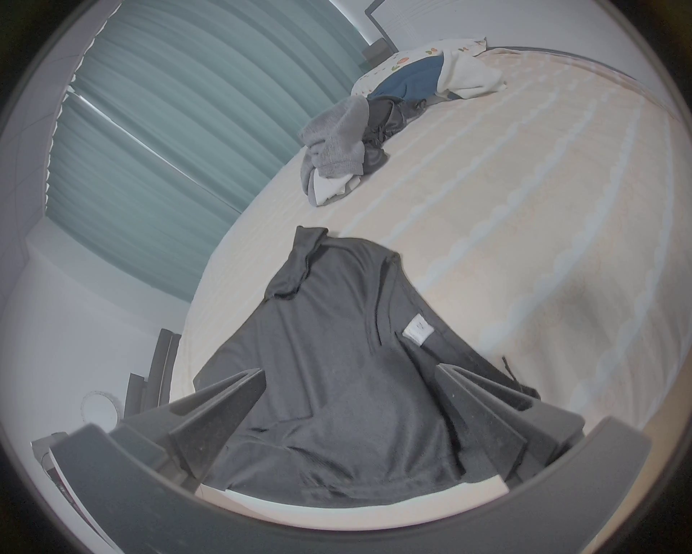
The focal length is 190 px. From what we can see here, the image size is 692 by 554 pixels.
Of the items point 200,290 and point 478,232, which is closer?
point 478,232

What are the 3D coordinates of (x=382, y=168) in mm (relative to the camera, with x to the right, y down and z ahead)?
(67, -195, 305)

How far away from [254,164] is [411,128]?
1.39 m

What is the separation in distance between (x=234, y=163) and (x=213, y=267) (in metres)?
0.86

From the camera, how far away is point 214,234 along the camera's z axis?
1567 mm

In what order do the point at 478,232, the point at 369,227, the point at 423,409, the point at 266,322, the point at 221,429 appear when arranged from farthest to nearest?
the point at 266,322 > the point at 369,227 > the point at 478,232 > the point at 423,409 > the point at 221,429

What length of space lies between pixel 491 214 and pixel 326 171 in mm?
268

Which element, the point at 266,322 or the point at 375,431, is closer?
the point at 375,431

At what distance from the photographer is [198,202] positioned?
131.1cm

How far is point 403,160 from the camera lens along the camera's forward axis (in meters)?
0.28

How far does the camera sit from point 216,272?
2.810ft

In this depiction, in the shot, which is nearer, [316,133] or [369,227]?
[369,227]

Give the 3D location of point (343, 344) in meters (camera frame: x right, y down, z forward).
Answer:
(-0.002, 0.071, 0.191)

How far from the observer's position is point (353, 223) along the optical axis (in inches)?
11.01

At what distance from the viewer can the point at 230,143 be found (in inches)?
42.44

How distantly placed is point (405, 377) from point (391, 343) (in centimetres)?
3.1

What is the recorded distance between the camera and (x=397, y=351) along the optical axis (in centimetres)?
15.0

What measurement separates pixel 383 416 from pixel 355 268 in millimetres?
159

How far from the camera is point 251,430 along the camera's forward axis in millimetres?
205

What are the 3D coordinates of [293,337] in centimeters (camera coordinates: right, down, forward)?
(-7.0, 8.1, 24.1)

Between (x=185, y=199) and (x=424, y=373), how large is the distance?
1.98 metres

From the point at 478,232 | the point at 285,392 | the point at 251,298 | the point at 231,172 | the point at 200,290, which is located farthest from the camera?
the point at 231,172

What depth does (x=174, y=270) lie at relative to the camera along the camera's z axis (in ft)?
5.56
